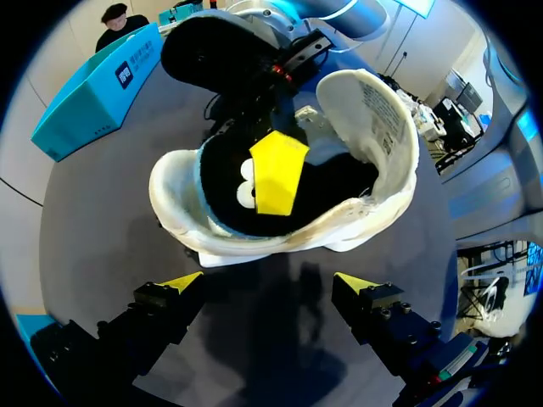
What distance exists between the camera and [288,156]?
7.9 cm

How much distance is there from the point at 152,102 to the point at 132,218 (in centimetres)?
24.0

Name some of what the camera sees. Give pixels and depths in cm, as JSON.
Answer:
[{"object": "sneaker", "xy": [374, 110], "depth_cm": 6.5}]

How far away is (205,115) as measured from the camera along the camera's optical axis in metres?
0.24

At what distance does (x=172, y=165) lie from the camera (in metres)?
0.09

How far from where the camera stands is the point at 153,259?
0.579 feet

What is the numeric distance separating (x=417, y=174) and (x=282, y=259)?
0.29m

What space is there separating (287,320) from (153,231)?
187mm

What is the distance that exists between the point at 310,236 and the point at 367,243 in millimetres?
146

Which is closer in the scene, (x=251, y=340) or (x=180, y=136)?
(x=251, y=340)

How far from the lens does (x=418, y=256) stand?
0.20 metres

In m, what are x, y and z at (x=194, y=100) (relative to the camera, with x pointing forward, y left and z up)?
(0.256, 0.133, 0.190)

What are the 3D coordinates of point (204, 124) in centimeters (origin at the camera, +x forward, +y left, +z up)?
(23.9, 9.8, 12.7)

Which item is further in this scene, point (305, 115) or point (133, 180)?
point (133, 180)

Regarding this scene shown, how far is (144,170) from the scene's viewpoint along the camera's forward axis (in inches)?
8.26

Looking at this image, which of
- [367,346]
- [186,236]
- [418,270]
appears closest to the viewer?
[186,236]

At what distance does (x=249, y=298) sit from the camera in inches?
6.87

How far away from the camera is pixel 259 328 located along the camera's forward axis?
0.538ft
